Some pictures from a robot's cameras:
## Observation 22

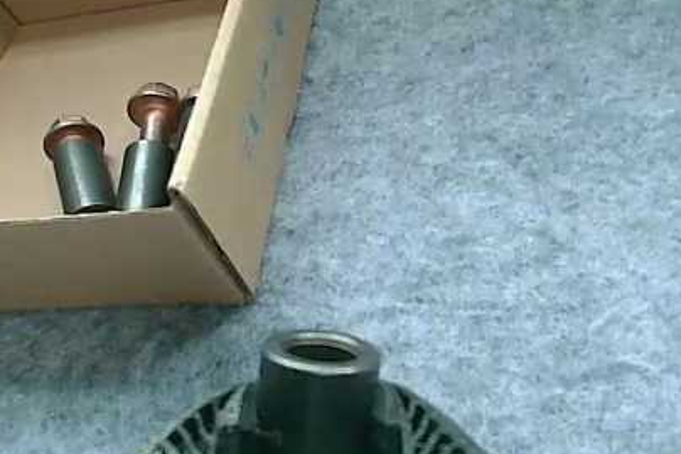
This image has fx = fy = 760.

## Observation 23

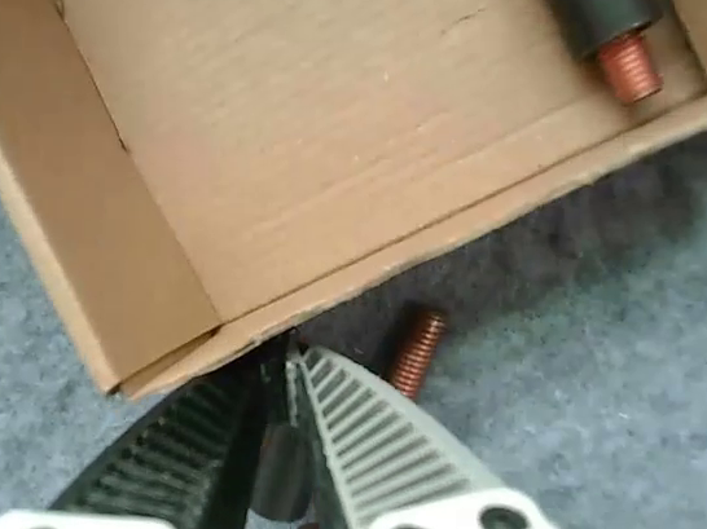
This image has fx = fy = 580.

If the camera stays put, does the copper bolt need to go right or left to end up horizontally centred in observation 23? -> left
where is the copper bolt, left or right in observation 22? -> left
